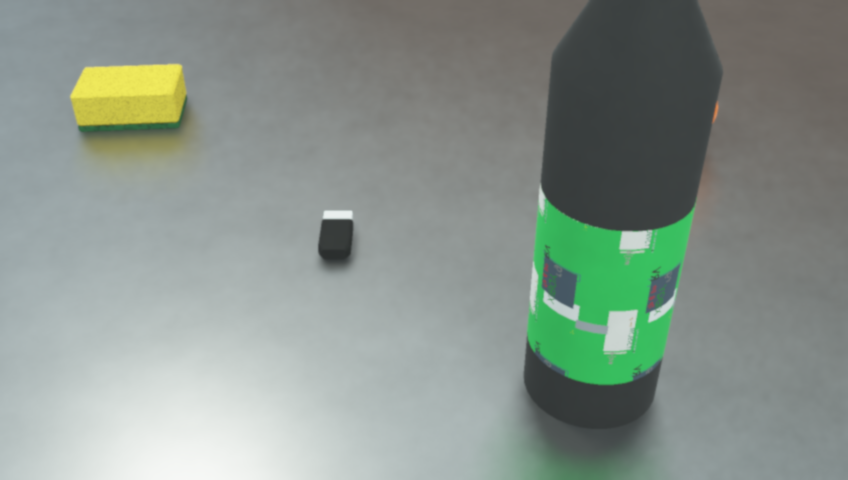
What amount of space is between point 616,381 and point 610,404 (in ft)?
0.066

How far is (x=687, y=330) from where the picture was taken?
2.154 feet

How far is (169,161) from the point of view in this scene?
2.762ft

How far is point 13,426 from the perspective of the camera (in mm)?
584

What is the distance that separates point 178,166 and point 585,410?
17.78 inches

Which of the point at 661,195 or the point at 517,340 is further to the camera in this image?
the point at 517,340

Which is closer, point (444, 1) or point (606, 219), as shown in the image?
point (606, 219)

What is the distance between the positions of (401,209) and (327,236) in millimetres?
81

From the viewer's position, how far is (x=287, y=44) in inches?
41.16

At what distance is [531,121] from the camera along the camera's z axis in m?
0.901

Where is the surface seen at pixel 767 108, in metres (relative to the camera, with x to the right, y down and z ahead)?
(0.346, -0.132, 0.922)

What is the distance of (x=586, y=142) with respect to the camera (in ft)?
1.537

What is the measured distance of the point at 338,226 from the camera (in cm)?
73.7

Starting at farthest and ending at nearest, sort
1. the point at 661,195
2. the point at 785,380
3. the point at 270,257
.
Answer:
1. the point at 270,257
2. the point at 785,380
3. the point at 661,195

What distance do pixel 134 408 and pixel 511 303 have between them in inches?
10.79

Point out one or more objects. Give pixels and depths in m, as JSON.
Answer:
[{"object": "plug", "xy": [336, 235], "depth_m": 0.727}]

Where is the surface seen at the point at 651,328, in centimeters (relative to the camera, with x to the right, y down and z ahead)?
(13.4, 5.2, 53.9)

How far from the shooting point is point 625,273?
1.662 ft
